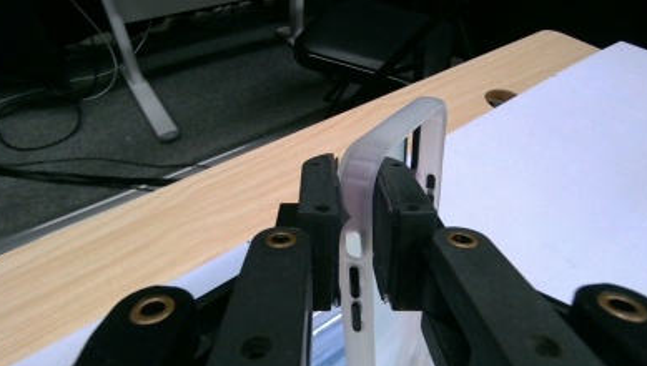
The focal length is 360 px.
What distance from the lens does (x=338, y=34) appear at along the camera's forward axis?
93.1 cm

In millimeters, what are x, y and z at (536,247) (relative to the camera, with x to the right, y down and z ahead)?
(155, 47, 259)

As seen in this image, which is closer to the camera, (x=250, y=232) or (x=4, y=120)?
(x=250, y=232)

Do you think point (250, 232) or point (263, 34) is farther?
point (263, 34)

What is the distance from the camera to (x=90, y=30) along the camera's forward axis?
151.5cm

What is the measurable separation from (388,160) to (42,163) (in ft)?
4.612

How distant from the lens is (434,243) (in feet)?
0.239

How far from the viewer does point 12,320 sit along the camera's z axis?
224 mm

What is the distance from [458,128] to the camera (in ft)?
1.139

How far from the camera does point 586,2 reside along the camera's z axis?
3.410ft

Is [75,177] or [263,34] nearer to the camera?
[75,177]

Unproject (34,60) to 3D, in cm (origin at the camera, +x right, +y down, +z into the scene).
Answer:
(-97.4, -41.2, 122.4)

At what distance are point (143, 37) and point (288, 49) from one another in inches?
25.27

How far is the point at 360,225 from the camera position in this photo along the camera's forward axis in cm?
9.9

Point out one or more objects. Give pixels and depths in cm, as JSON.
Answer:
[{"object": "phone case", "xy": [356, 195], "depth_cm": 9.9}]

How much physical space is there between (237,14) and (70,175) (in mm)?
1261

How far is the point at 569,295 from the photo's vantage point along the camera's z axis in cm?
23.5

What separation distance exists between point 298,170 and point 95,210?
984mm
